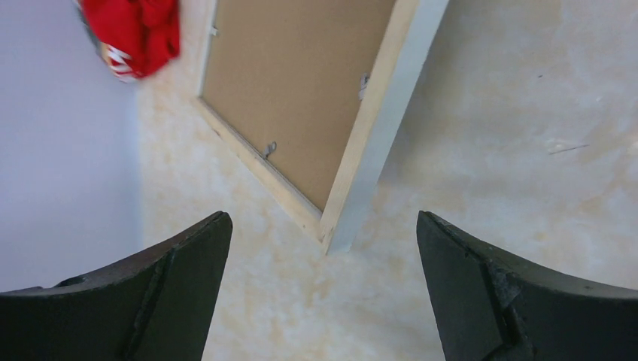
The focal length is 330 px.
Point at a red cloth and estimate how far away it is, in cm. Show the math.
Position in the image: (134, 25)
Endpoints: (99, 39), (179, 39)
Apparent size = 179 - 99 = 80 px
Actual size ~ 10.8 cm
Depth = focal length * actual size / apparent size = 330 * 10.8 / 80 = 44.6 cm
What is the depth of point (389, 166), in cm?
27.6
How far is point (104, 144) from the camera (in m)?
0.59
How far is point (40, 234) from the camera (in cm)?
53.6
